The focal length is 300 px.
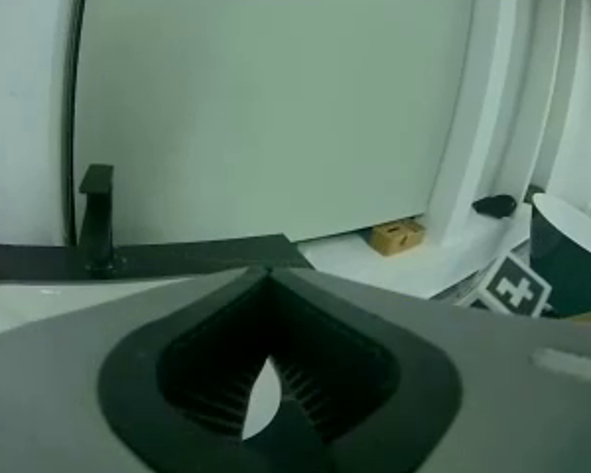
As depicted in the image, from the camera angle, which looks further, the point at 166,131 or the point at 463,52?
the point at 463,52

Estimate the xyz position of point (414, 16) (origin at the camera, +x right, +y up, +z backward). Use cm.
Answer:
(47.2, 76.1, -85.7)

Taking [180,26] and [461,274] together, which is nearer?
[180,26]

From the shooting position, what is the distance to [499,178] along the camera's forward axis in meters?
1.984

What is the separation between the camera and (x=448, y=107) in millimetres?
1211

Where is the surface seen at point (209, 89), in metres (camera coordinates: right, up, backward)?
(-0.214, 0.357, -0.654)

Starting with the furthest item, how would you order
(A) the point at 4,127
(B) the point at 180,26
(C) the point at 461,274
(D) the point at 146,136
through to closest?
(C) the point at 461,274 → (D) the point at 146,136 → (B) the point at 180,26 → (A) the point at 4,127

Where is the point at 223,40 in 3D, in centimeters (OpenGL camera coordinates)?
(-17.3, 46.9, -59.8)

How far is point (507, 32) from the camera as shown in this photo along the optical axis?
102.6cm

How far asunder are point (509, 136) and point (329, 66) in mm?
1742

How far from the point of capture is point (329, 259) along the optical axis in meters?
1.256

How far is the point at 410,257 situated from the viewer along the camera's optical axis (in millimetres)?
1406

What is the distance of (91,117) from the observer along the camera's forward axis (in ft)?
1.797

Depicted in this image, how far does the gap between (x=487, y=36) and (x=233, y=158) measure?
124.6cm

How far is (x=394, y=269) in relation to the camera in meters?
1.320

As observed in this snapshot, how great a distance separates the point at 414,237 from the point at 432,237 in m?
0.175

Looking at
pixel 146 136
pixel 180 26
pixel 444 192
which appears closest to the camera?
pixel 180 26

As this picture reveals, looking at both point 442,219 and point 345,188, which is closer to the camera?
point 345,188

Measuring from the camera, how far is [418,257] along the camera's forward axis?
142.8 cm

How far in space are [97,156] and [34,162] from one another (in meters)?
0.177

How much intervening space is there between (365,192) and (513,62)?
141.8 centimetres

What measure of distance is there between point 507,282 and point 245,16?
742mm

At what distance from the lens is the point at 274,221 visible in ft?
3.303
